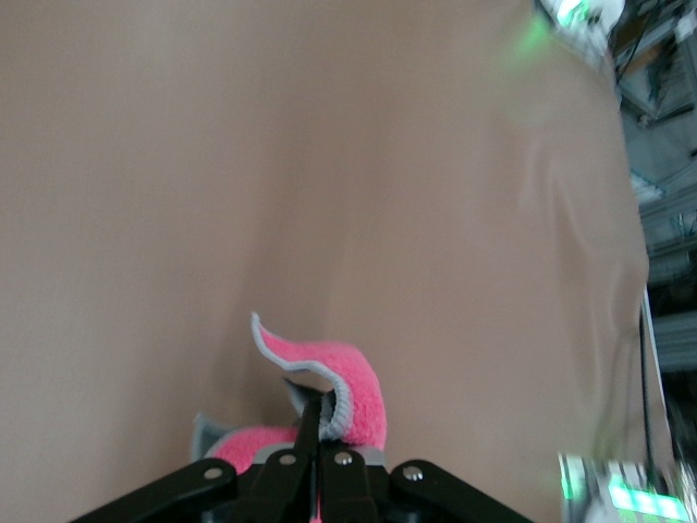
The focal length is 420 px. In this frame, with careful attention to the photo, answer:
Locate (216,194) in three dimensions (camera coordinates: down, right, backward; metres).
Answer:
(-0.068, -0.129, -0.401)

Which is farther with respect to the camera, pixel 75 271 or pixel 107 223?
pixel 107 223

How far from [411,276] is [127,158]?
1.011ft

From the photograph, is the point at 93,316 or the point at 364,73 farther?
the point at 364,73

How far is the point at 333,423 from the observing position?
13.9 cm

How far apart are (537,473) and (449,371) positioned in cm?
16.3

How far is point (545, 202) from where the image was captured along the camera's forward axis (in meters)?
0.65

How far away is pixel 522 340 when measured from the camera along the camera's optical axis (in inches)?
21.18

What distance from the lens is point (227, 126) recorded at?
1.409 feet

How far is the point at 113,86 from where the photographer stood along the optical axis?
385 millimetres

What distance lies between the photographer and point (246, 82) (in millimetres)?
457

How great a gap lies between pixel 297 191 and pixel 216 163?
8.6cm

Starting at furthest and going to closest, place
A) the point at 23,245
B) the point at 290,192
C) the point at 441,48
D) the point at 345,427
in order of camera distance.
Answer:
the point at 441,48, the point at 290,192, the point at 23,245, the point at 345,427

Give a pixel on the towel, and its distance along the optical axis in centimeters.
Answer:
(339,398), 14.5 centimeters

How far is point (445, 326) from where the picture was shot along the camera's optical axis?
486 millimetres

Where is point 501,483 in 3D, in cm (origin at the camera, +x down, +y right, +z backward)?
(23.7, 16.3, -45.7)

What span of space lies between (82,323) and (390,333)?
0.28 m

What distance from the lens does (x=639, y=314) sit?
68.4 centimetres
